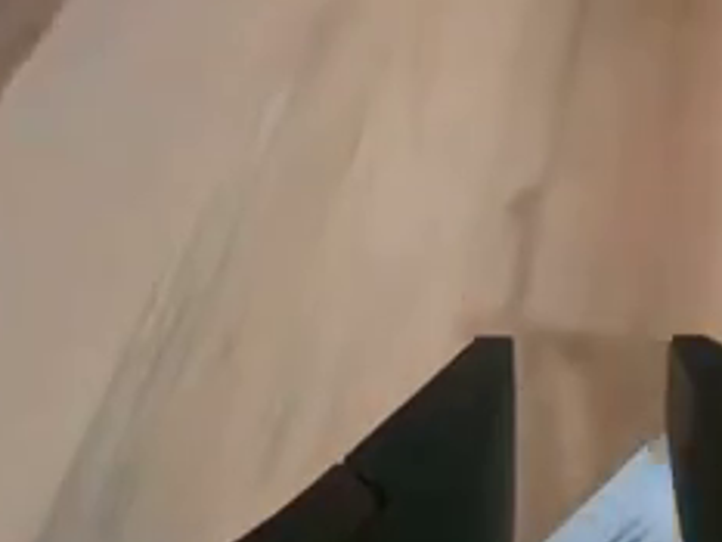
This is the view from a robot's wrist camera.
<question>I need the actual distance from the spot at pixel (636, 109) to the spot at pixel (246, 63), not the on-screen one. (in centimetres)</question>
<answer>Around 7.3 cm</answer>
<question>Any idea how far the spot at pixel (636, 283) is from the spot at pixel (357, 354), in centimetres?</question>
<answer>Around 4.5 cm</answer>
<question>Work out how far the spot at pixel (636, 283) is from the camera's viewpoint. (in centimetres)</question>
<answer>Around 15.4 cm</answer>
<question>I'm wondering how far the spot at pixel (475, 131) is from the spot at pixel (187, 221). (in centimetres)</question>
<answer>Around 5.1 cm</answer>
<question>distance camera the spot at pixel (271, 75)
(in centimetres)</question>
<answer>Around 18.9 cm</answer>
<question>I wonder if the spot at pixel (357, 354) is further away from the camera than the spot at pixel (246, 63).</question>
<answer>No</answer>
